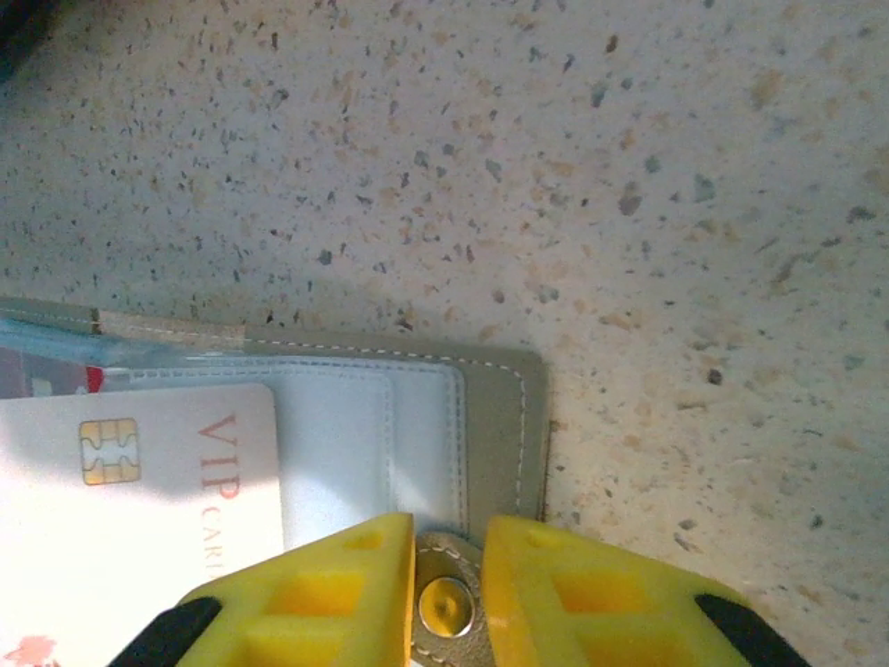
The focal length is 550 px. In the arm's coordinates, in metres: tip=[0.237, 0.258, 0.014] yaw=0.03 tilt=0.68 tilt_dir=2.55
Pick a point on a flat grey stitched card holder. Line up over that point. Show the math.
Flat grey stitched card holder: at (493, 403)
Where the gripper would land: (454, 541)
Offset right in the image ≈ 0.006 m
Offset up in the image ≈ 0.025 m
Image right, in the arm's axes = (cos(yaw), sin(yaw)) = (cos(0.03), sin(0.03)) = (1.000, 0.030)
Image up, in the arm's axes = (-sin(yaw), cos(yaw)) = (-0.030, 1.000)
Move = offset right × image right + offset up × image up = 0.006 × (1.000, 0.030) + 0.025 × (-0.030, 1.000) = (0.005, 0.025) m
Target = tip + move = (0.237, 0.258) + (0.005, 0.025) = (0.242, 0.283) m
Distance to move = √(0.005² + 0.025²) = 0.025 m
Already lined up (within 0.02 m)? 0.025 ≥ 0.02, so no
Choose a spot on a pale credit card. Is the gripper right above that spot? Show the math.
Pale credit card: at (139, 516)
Where the gripper would land: (454, 541)
Offset right in the image ≈ -0.046 m
Offset up in the image ≈ 0.004 m
Image right, in the arm's axes = (cos(yaw), sin(yaw)) = (cos(0.03), sin(0.03)) = (1.000, 0.030)
Image up, in the arm's axes = (-sin(yaw), cos(yaw)) = (-0.030, 1.000)
Move = offset right × image right + offset up × image up = -0.046 × (1.000, 0.030) + 0.004 × (-0.030, 1.000) = (-0.046, 0.003) m
Target = tip + move = (0.237, 0.258) + (-0.046, 0.003) = (0.191, 0.261) m
Distance to move = √((-0.046)² + 0.003²) = 0.046 m
Lined up (within 0.02 m)? 0.046 ≥ 0.02, so no
